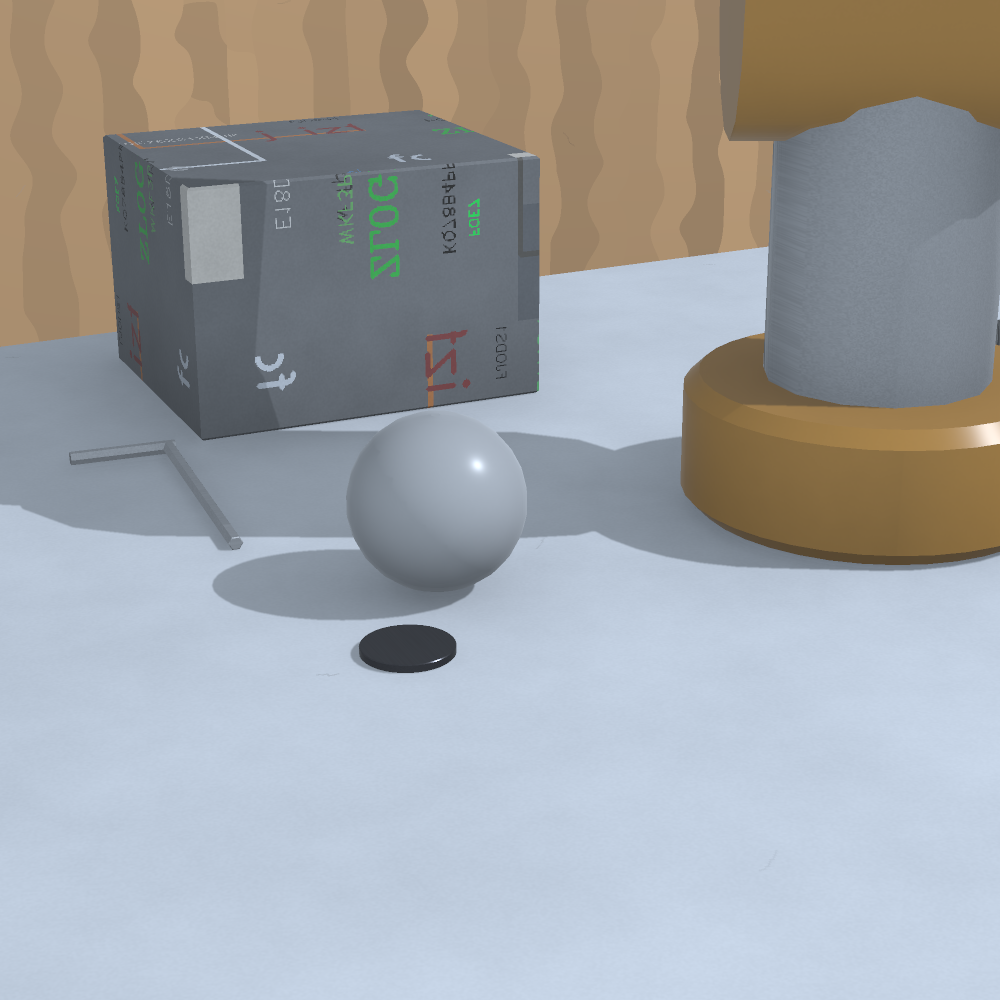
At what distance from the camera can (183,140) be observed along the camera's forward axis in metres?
0.619

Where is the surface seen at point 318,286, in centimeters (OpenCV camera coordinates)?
(-5.3, -6.2, 57.7)

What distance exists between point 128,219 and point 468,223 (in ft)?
0.356

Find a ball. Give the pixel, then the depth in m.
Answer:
(436, 501), 0.449 m

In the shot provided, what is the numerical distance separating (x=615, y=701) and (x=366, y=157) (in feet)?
0.770

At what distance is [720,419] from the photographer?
0.497m

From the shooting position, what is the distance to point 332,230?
573 millimetres

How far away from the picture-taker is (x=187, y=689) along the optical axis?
1.394 ft

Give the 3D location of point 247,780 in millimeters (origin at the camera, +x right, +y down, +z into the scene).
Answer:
(-49, 55, 387)

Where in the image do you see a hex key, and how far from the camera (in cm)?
(178,464), 55.0 cm

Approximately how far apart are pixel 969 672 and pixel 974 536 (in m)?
0.062

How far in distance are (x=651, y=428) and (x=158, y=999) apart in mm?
303

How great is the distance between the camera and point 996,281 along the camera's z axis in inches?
19.63

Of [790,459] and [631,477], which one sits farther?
[631,477]

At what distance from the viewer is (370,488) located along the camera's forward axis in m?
0.455

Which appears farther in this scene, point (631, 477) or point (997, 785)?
point (631, 477)

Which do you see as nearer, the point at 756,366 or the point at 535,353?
the point at 756,366

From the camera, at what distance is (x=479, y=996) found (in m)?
0.320

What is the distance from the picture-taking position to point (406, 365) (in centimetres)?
59.7
